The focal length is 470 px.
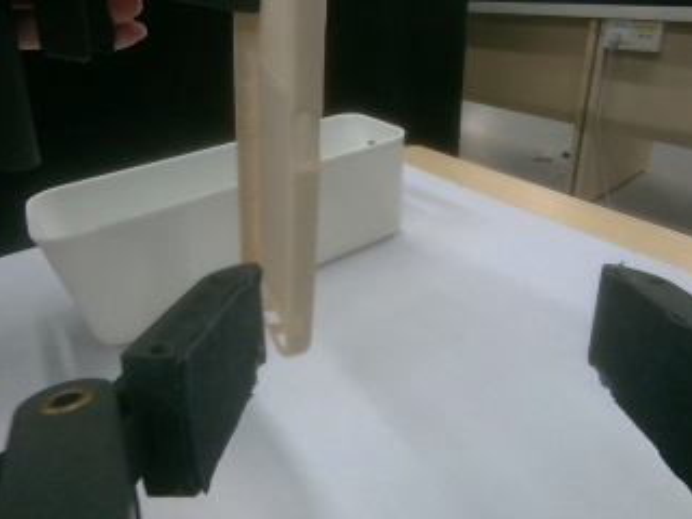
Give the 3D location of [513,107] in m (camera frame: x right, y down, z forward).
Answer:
(0.652, -0.593, 1.777)

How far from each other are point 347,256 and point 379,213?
0.155ft

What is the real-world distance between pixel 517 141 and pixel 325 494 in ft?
8.01

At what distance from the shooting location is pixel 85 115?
817 mm

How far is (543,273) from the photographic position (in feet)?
1.19

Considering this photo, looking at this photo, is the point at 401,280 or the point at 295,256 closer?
the point at 295,256

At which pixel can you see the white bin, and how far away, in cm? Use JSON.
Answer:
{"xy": [219, 217], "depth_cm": 33.3}

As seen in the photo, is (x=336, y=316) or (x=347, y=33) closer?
(x=336, y=316)

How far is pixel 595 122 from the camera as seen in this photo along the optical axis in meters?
1.57

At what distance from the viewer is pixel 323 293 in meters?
0.37

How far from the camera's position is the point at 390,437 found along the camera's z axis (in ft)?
0.83

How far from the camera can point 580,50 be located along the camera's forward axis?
149.5 cm

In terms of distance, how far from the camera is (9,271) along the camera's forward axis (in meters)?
0.45

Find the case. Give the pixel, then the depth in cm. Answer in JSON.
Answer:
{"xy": [280, 163], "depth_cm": 18.6}

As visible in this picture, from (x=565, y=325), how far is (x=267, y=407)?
20.2 cm

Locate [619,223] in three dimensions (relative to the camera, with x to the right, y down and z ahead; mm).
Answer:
(272, -35, 445)

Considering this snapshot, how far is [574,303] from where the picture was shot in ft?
1.07

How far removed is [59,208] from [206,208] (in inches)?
4.70

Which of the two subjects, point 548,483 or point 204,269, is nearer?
point 548,483
